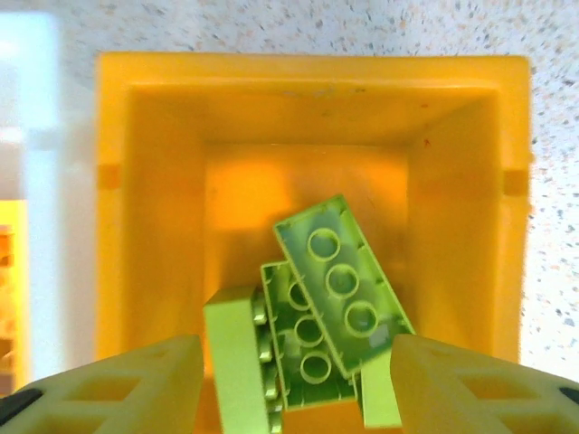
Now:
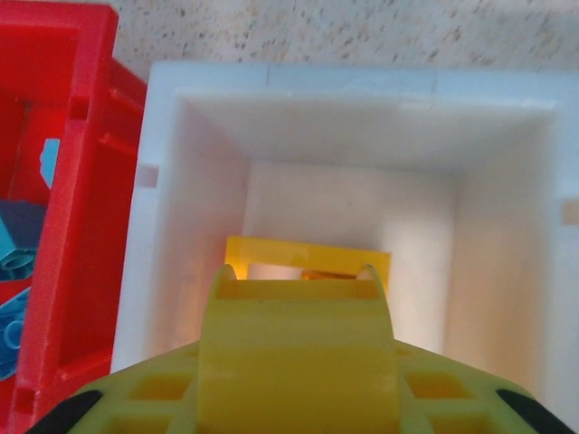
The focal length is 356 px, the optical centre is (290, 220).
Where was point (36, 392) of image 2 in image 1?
out of view
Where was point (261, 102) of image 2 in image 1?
out of view
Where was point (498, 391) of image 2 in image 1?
on the gripper
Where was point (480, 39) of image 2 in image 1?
out of view
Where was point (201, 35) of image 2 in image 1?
out of view
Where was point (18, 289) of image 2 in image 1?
out of view
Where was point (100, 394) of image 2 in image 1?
on the gripper
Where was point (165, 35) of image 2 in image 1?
out of view
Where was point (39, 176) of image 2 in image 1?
out of view
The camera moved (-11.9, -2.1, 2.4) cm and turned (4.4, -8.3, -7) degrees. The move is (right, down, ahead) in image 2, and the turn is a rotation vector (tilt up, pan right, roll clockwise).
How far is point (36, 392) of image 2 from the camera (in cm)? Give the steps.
Same point in image 1: out of view, so can't triangulate
Depth by eye ≈ 10.2 cm
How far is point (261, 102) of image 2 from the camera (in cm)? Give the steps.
Same point in image 1: out of view, so can't triangulate
Depth by eye ≈ 10.8 cm
